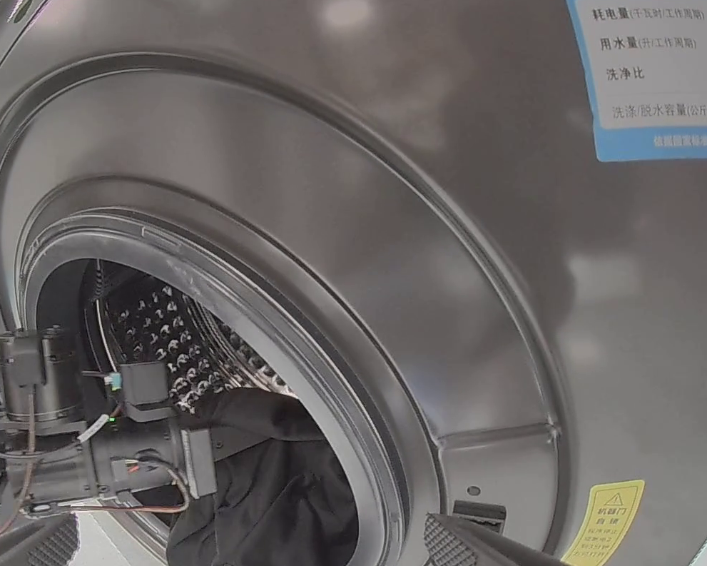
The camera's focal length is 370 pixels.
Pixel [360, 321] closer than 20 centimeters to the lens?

Yep.

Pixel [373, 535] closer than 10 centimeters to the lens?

Nope.

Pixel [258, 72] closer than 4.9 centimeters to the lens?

Nope.

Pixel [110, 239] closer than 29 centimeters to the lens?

Yep.

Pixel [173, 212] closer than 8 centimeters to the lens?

Nope.

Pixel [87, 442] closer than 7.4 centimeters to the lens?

Nope.

